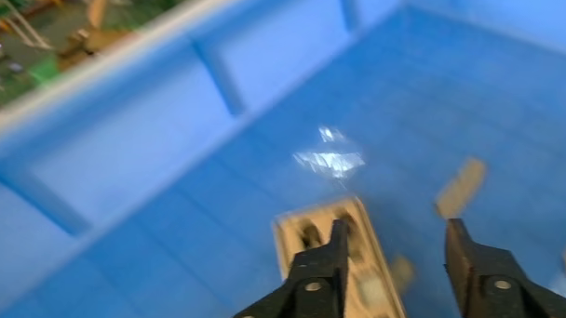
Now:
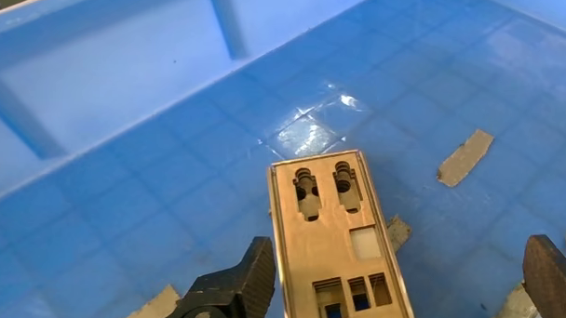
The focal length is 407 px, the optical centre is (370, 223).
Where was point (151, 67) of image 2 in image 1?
[159, 139]
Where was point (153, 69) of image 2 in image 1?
[161, 140]
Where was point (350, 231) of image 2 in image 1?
[354, 276]
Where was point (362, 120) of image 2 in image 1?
[359, 163]
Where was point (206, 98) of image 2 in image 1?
[212, 157]
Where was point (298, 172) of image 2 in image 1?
[300, 222]
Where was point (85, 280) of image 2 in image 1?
out of view
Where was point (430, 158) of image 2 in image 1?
[426, 193]
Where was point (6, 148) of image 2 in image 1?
[40, 233]
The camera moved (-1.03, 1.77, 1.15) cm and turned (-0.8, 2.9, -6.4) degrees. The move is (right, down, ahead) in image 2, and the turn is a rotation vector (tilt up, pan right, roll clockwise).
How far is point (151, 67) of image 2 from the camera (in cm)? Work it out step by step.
Match in image 1: (159, 139)
Lens distortion: small
Corrected for the turn = (159, 139) rotated by (0.8, -2.9, 6.4) degrees = (143, 106)
Disparity in y = 106 − 67 = 39 px
Pixels from centre = 106 − 223 = -117 px
Depth = (focal length × move down − pixels from centre × move ahead) ÷ disparity = (407 × 1.77 − (-117) × 1.15) ÷ 39 = (720.39 − (-134.55)) ÷ 39 = 854.94 ÷ 39 = 21.9 cm
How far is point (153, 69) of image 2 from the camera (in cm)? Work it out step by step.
Match in image 1: (161, 140)
Lens distortion: small
Corrected for the turn = (161, 140) rotated by (0.8, -2.9, 6.4) degrees = (145, 107)
Disparity in y = 107 − 69 = 38 px
Pixels from centre = 107 − 223 = -116 px
Depth = (focal length × move down − pixels from centre × move ahead) ÷ disparity = (407 × 1.77 − (-116) × 1.15) ÷ 38 = (720.39 − (-133.4)) ÷ 38 = 853.79 ÷ 38 = 22.5 cm
